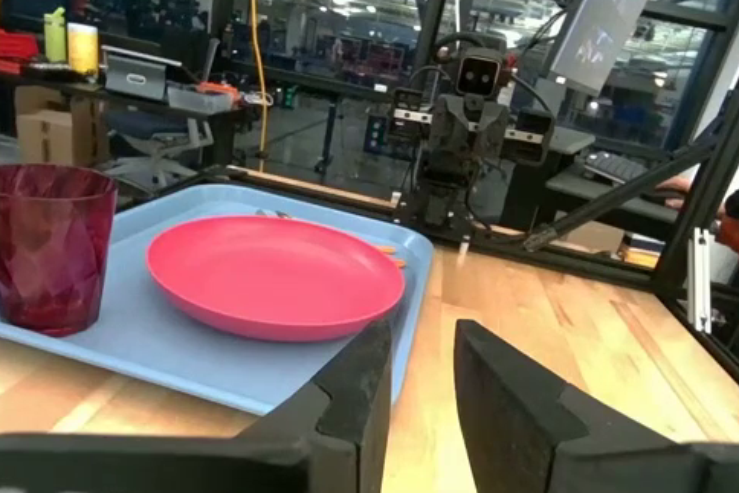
is the gripper right of the tray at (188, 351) yes
is the gripper right of the cup yes
What advance is still needed to bring the fingertips level with the cup? Answer in cm. 22.8
Along the line the hand is pointing, how far ahead of the fingertips does the tray lie? Answer in cm. 25.1
